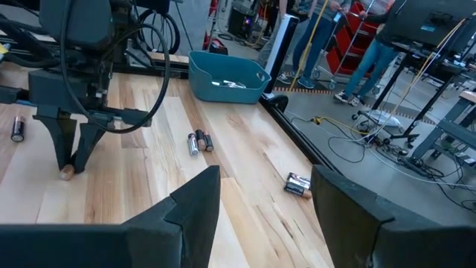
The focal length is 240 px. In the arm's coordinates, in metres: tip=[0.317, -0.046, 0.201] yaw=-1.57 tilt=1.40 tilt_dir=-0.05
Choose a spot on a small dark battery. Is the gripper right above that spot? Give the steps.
Small dark battery: at (17, 137)
Where the gripper would land: below the picture
Error right in the picture ≈ -0.290 m
Error up in the picture ≈ 0.202 m
Picture right, in the arm's axes = (cos(yaw), sin(yaw)) = (cos(-1.57), sin(-1.57)) = (0.001, -1.000)
Picture up, in the arm's axes = (-sin(yaw), cos(yaw)) = (1.000, 0.001)
Move = error right * picture right + error up * picture up = -0.290 * (0.001, -1.000) + 0.202 * (1.000, 0.001) = (0.202, 0.290) m
Goal = tip + move = (0.317, -0.046) + (0.202, 0.290) = (0.519, 0.244) m
Length of the move = sqrt(0.202^2 + 0.290^2) = 0.353 m
Lined up (within 0.02 m)? 0.353 >= 0.02, so no
